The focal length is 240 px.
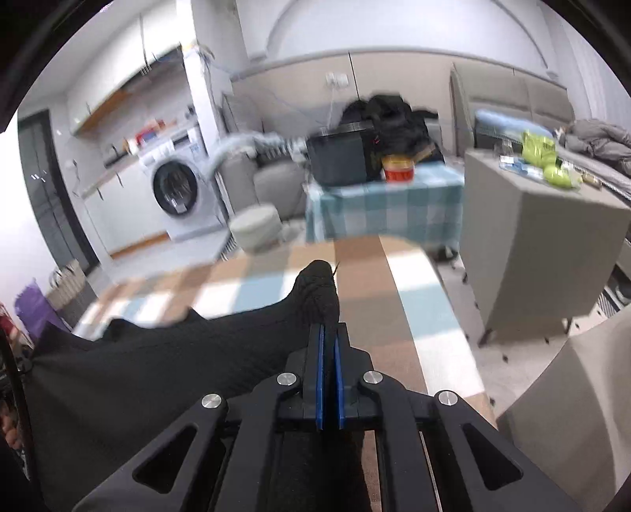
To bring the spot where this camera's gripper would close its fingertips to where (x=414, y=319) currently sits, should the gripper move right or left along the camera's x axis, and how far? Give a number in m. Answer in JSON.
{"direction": "right", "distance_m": 0.087}

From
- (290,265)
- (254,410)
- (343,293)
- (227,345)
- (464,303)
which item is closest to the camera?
(254,410)

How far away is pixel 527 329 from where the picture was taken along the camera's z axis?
59.8cm

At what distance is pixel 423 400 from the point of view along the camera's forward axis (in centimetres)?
6.9

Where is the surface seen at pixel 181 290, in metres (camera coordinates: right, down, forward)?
(-0.239, 0.035, 0.346)

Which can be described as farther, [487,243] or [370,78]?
[370,78]

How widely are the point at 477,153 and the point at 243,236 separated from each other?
1.18 m

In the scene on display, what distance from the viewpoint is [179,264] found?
5.170 feet

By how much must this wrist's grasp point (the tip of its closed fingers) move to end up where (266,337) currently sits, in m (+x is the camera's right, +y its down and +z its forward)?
(-0.056, 0.026, 0.081)

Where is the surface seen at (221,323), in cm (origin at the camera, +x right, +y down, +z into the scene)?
(-11.2, 5.7, 23.5)

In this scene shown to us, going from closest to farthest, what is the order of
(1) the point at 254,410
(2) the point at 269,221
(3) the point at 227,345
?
(1) the point at 254,410
(3) the point at 227,345
(2) the point at 269,221

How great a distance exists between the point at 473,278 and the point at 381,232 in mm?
381

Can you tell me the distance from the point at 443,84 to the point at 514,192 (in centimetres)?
241.0

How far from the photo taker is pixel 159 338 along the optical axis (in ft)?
0.77

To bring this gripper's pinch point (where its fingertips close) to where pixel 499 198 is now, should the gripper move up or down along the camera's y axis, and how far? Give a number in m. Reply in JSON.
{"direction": "up", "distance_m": 0.201}

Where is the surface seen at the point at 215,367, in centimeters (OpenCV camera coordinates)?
(-10.4, 9.2, 19.7)

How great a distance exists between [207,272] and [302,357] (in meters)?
0.34

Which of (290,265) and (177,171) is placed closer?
(290,265)

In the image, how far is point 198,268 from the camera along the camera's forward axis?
1.290 feet

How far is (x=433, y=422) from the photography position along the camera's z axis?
6.0 cm

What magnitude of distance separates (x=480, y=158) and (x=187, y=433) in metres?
0.75

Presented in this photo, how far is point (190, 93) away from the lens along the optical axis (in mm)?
1724

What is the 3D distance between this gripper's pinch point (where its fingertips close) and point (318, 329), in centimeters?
1.8

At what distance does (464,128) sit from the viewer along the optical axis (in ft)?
6.30

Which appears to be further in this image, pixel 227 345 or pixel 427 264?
pixel 427 264

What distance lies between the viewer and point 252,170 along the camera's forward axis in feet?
4.92

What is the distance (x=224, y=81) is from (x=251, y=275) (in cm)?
212.1
